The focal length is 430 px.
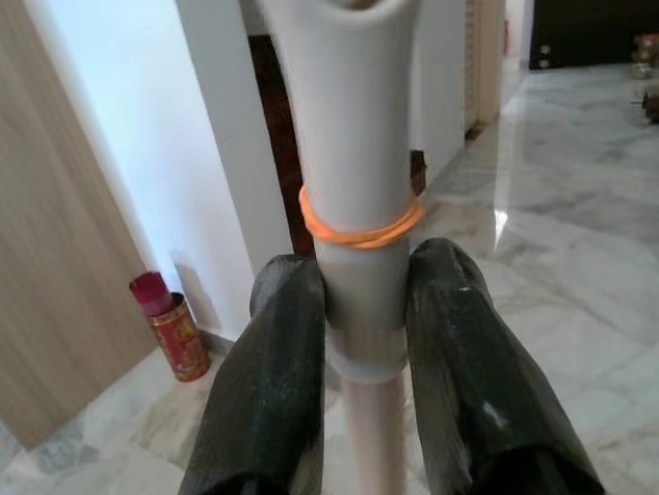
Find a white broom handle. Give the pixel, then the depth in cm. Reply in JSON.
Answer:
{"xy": [357, 205], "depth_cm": 7.6}

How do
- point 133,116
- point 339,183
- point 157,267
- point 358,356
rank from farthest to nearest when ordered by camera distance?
point 157,267
point 133,116
point 358,356
point 339,183

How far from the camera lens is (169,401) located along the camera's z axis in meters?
1.135

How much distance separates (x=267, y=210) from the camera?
959mm

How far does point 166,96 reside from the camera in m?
0.831

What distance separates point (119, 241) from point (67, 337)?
26.9 centimetres

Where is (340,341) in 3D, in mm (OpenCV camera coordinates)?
(3, 22, 99)

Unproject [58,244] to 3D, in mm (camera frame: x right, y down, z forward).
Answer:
(-645, -6, 1014)

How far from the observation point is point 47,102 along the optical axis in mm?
948

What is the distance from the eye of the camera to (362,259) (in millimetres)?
82

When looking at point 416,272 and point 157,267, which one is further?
point 157,267

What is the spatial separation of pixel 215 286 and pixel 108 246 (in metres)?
0.314

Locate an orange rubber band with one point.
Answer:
(359, 239)

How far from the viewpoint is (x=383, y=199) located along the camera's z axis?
0.251ft

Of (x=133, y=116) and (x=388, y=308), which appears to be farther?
(x=133, y=116)

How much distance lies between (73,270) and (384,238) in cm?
117.2

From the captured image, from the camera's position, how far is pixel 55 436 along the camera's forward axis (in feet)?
3.581

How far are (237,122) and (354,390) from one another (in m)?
0.816

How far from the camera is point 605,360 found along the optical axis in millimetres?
993
